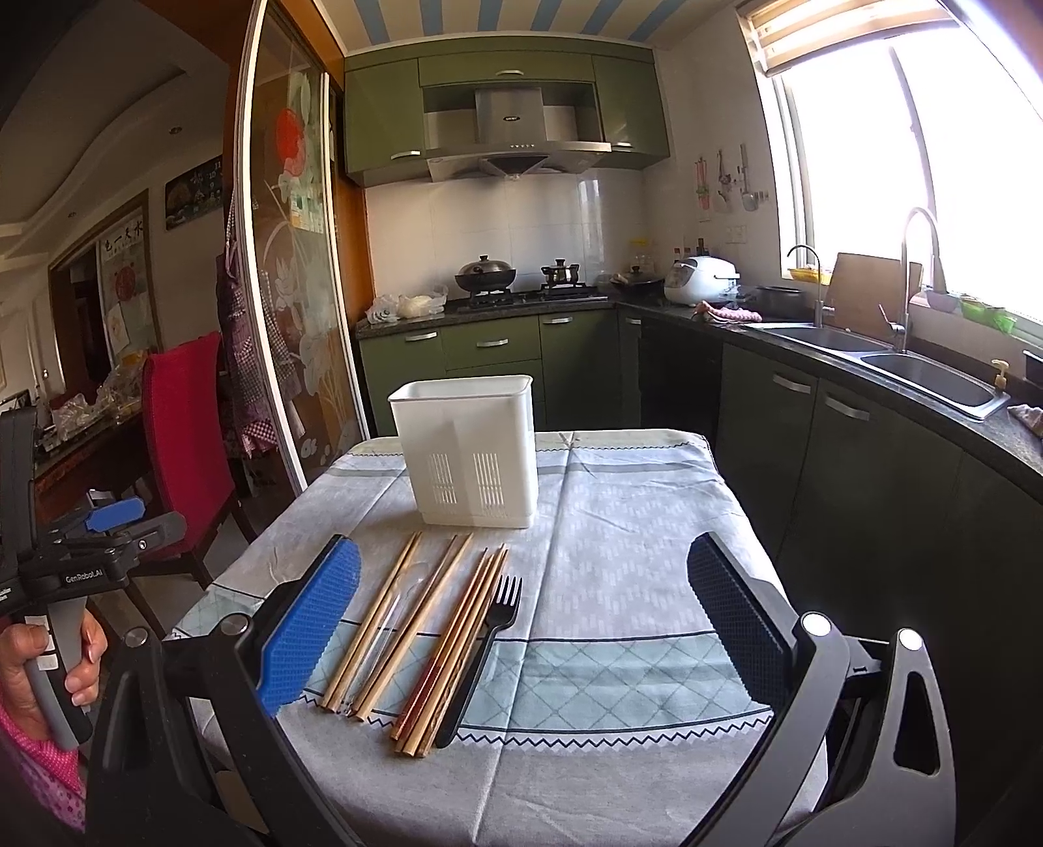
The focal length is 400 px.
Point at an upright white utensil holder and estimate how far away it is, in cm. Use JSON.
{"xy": [467, 450], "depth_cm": 40.2}
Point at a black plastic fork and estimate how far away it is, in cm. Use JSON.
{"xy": [486, 652], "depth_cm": 28.3}
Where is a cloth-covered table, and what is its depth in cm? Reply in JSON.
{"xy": [639, 522], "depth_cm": 42.4}
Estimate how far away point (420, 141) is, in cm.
160.1
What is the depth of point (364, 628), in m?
0.305
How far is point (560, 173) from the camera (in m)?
2.093
